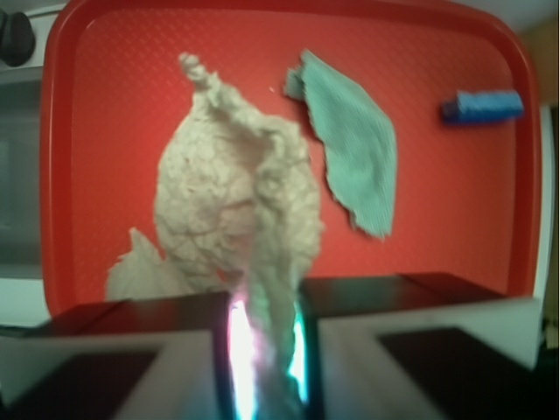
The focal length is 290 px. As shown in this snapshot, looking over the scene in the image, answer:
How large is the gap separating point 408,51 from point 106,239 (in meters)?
0.281

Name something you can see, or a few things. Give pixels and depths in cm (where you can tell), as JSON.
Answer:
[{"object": "white paper", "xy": [236, 211]}, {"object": "tray", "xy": [106, 106], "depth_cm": 21.2}]

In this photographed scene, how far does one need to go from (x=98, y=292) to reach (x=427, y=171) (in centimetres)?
28.0

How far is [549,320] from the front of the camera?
24.7cm

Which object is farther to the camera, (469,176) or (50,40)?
(469,176)

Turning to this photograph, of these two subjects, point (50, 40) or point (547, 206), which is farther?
point (547, 206)

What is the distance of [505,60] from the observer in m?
0.226

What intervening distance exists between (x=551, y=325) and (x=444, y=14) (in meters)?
0.303

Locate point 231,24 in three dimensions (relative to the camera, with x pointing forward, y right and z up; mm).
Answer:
(213, -26, 144)

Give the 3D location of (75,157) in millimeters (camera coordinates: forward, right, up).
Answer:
(214, -146, 43)

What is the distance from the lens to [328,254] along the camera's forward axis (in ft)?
0.748

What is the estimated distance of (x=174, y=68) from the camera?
0.213 m

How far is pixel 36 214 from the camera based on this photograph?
0.220 metres

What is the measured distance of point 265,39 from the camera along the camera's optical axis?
0.215 m

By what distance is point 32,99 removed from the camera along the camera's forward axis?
0.697 ft

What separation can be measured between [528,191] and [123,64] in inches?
13.47

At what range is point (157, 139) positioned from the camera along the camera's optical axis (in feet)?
0.709
